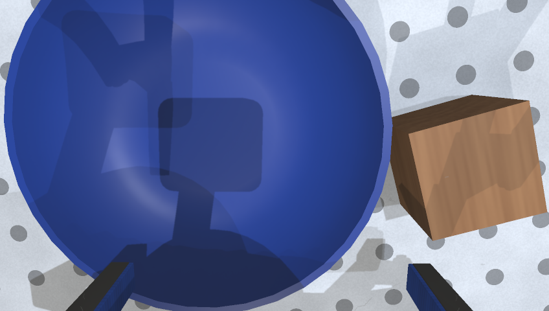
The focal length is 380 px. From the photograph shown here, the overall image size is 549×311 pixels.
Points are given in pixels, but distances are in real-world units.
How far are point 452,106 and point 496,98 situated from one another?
15 mm

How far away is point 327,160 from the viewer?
0.514ft

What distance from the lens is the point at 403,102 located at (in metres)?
0.162

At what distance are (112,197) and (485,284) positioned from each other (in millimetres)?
172

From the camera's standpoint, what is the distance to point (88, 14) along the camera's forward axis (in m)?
0.140

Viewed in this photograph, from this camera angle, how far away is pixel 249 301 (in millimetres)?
149

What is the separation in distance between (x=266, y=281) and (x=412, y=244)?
0.070 meters

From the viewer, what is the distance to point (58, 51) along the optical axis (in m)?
0.141

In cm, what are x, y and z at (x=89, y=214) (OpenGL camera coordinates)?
(-7.6, -2.4, -15.7)

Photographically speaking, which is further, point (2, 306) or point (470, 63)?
point (2, 306)

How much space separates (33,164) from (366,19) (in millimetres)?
142

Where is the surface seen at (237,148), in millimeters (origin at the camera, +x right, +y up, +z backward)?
(-16, 3, -164)

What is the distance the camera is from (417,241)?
0.175m

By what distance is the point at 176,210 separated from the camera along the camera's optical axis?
17.0 cm

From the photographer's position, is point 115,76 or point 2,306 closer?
point 115,76

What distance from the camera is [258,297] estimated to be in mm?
149

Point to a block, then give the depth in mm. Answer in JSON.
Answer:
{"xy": [467, 164], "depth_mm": 127}

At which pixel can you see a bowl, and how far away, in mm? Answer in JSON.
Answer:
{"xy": [199, 141], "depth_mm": 164}

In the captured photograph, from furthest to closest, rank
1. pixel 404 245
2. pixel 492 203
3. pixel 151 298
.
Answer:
pixel 404 245 > pixel 151 298 > pixel 492 203
